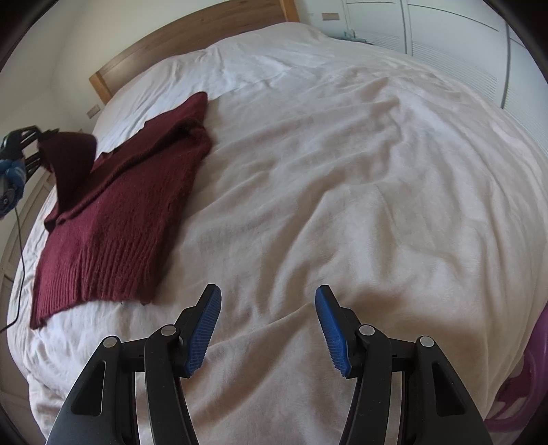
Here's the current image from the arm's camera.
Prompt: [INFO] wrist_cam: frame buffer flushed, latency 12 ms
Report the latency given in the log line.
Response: The log line gives a latency of 12 ms.

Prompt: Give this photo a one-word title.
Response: Bedroom

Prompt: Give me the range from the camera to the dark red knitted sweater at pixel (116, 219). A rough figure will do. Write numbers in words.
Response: Twenty-three centimetres.

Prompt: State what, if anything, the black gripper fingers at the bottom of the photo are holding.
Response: The black gripper fingers at the bottom are not holding anything.

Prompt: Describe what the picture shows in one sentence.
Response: A dark red garment lies on a bed with a rumpled white sheet, with black gripper fingers in the foreground and part of another robot arm at the left edge.

